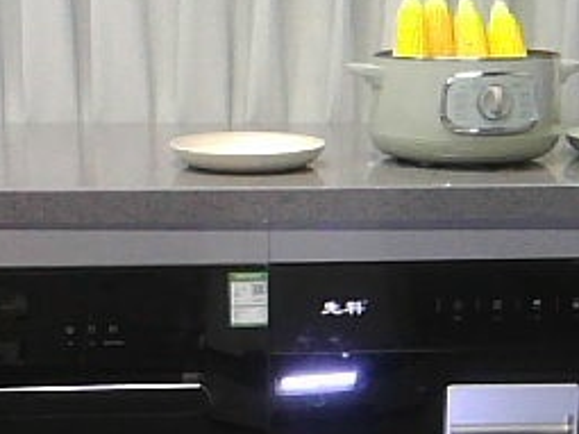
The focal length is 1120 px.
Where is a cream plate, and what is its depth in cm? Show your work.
Position in the image: (228, 153)
Opposite edges: (175, 152), (321, 152)
Size in the image = 321 - 175 = 146 px
Real size ≈ 17.4 cm
Distance from the camera = focal length * real size / size in the image = 1120 * 17.4 / 146 = 133.5 cm
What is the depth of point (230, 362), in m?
1.29
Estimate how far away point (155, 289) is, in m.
1.27
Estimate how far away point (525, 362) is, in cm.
132.3
